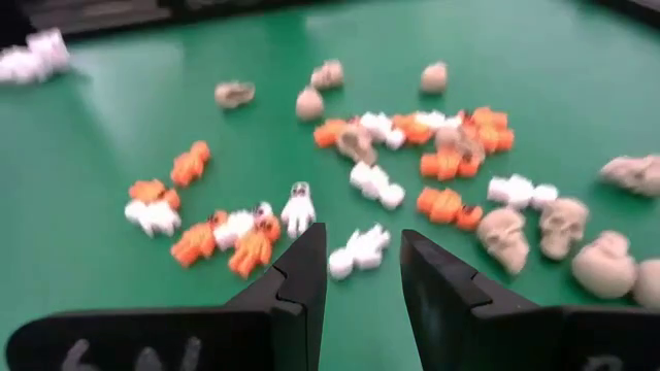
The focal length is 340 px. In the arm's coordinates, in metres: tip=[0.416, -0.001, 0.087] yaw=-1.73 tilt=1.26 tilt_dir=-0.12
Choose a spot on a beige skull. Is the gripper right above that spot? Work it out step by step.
Beige skull: pixel (633, 173)
Going straight down, the gripper lands at: (374, 337)
Gap right in the picture: about 0.151 m
Gap up in the picture: about 0.075 m
Picture right, in the arm's axes = (cos(yaw), sin(yaw)) = (cos(-1.73), sin(-1.73)) = (-0.159, -0.987)
Picture up, in the arm's axes = (-sin(yaw), cos(yaw)) = (0.987, -0.159)
Move = gap right * picture right + gap up * picture up = 0.151 * (-0.159, -0.987) + 0.075 * (0.987, -0.159) = (0.050, -0.161) m
New position = tip + move = (0.416, -0.001) + (0.050, -0.161) = (0.466, -0.162) m
Distance to move = sqrt(0.050^2 + (-0.161)^2) = 0.169 m
Lined up (within 0.02 m)? 0.169 >= 0.02, so no
